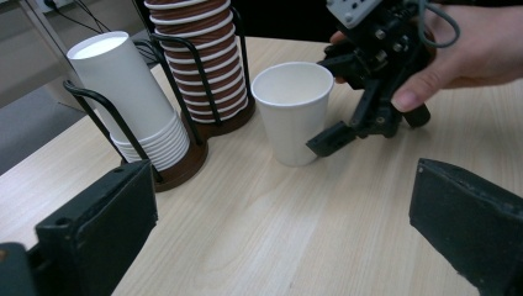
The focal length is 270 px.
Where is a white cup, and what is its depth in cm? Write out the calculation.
Position in the image: (292, 84)
Opposite edges: (276, 159), (297, 61)
Span in the image = sqrt((297 - 276)^2 + (159 - 61)^2) = 100 px
Real span: about 10.5 cm
Depth = focal length * real span / span in the image = 270 * 10.5 / 100 = 28.4 cm
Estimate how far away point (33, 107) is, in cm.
181.5
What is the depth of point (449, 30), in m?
0.201
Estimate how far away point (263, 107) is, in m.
0.242
